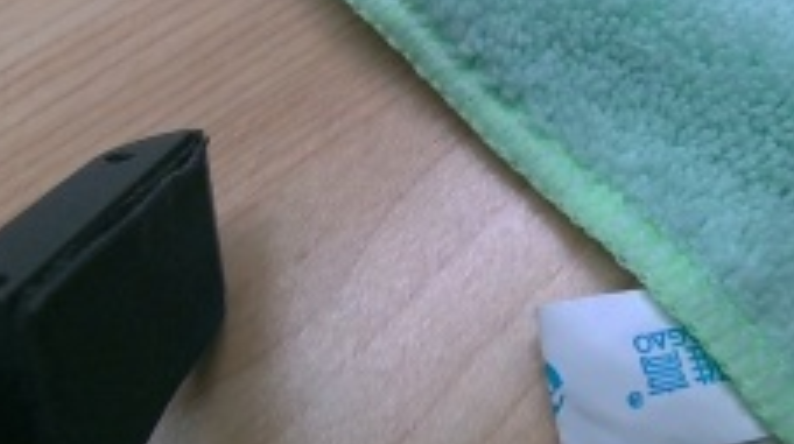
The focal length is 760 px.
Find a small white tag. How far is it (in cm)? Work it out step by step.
Location: (645, 407)
Endpoints: (549, 392), (718, 367)
Size in the image = √((718 - 549)² + (392 - 367)²) = 171 px
Physical size ≈ 2.0 cm
Depth = focal length × physical size / size in the image = 760 × 2.0 / 171 = 8.9 cm
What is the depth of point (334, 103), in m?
0.111
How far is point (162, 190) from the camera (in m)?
0.076
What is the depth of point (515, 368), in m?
0.096
